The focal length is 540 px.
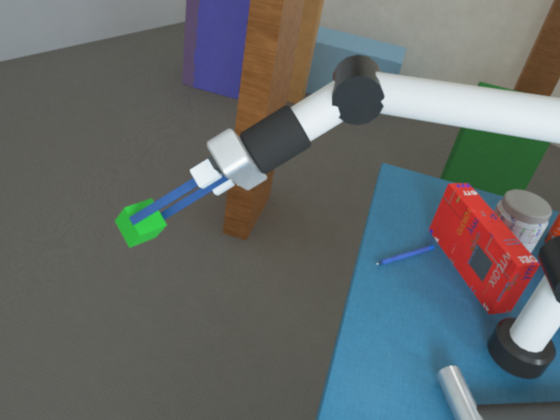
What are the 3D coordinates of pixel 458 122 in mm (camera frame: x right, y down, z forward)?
(173, -85, 529)

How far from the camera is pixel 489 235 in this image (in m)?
0.70

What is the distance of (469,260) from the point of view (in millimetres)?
743

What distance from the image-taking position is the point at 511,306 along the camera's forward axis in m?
0.71

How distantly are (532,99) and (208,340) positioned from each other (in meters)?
1.43

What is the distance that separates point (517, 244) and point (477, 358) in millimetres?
155

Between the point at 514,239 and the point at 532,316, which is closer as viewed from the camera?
the point at 532,316

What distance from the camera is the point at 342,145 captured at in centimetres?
291.8

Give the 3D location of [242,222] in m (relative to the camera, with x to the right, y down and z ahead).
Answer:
(-0.148, 0.048, 2.116)

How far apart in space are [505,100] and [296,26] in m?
1.50

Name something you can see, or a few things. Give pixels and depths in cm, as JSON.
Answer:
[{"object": "pen", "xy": [405, 255], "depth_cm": 77.0}, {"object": "box", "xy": [482, 248], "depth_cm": 71.6}, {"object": "block", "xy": [142, 226], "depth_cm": 56.8}]

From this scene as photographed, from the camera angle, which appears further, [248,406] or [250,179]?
[248,406]

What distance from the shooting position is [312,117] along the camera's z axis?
1.818ft

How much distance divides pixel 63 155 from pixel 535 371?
2.26 metres

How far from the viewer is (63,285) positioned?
183.4 centimetres

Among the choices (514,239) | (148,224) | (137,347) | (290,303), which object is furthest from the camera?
(290,303)

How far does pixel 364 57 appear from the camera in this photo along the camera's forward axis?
57.3 centimetres

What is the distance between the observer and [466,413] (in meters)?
0.55
